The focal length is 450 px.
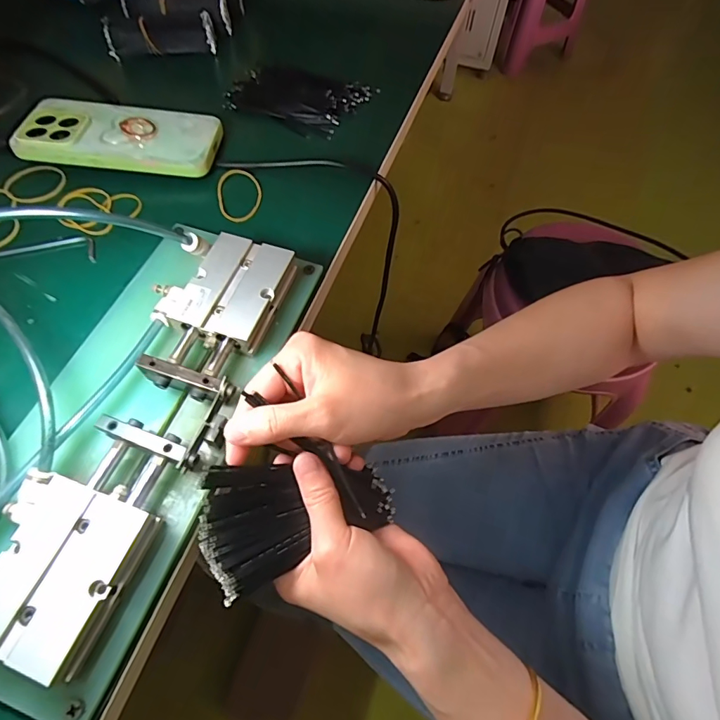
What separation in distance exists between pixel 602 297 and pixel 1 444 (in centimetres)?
38.9

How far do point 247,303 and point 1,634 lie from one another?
0.642ft

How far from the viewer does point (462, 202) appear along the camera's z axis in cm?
137.5

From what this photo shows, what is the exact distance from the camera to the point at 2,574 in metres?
0.205

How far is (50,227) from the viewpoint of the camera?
34.4 cm

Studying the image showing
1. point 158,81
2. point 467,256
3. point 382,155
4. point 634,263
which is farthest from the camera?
point 467,256

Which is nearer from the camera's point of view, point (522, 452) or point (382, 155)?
point (382, 155)

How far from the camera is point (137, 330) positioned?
28.0 cm

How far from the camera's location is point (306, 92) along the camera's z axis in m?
0.417

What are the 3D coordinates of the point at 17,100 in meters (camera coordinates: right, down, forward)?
(-0.316, -0.239, 0.412)

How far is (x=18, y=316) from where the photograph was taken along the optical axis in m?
0.302

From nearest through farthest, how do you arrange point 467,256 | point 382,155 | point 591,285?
point 591,285, point 382,155, point 467,256

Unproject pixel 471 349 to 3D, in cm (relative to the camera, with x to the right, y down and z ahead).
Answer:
(6.9, -0.7, 27.4)

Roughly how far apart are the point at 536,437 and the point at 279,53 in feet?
1.990

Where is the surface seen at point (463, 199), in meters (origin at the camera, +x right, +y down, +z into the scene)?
(0.318, -0.496, 1.379)

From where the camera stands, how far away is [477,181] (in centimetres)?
140.8

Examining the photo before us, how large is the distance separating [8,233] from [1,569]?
0.260 m

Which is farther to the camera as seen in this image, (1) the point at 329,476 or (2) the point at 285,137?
(2) the point at 285,137

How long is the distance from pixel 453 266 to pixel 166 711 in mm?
1171

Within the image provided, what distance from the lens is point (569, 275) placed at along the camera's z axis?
0.664m

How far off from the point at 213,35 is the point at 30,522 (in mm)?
479

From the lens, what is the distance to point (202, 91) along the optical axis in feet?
1.464

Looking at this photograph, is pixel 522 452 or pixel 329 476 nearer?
pixel 329 476
